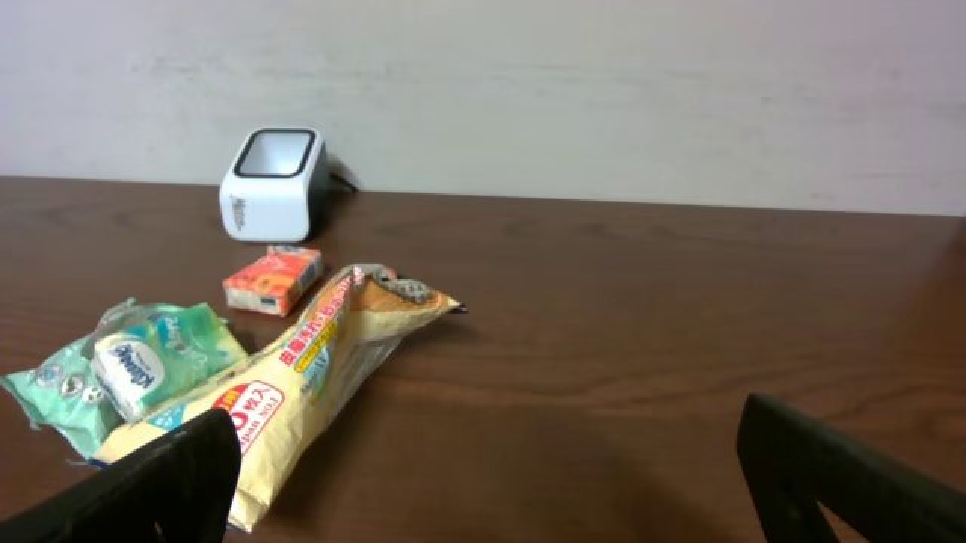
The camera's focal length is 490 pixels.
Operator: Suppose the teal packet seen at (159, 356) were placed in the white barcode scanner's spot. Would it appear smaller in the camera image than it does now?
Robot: yes
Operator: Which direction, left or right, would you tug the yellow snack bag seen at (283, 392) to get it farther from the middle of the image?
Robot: left
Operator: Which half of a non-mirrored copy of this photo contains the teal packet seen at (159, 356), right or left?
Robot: left
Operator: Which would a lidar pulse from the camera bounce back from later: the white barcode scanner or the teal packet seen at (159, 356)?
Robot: the white barcode scanner
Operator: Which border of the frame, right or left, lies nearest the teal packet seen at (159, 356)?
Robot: left
